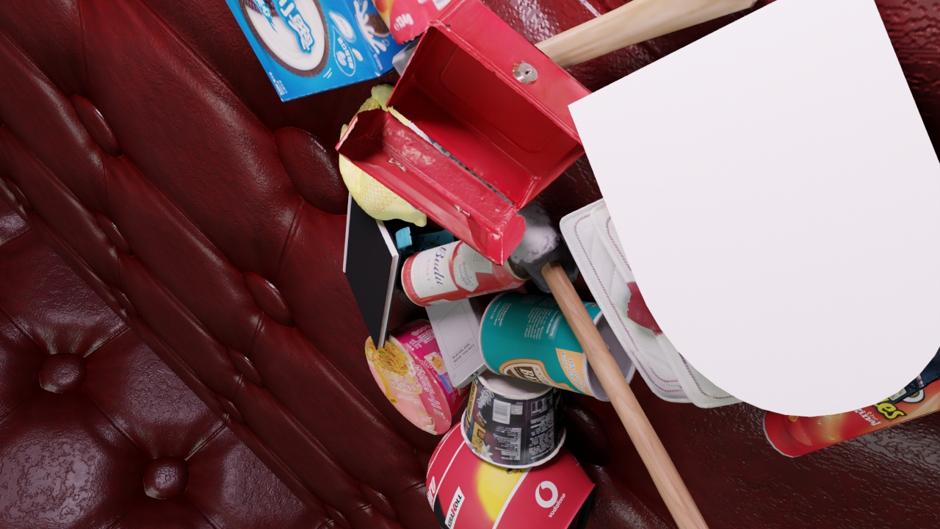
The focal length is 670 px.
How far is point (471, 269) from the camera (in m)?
0.737
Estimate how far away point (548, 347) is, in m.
0.685
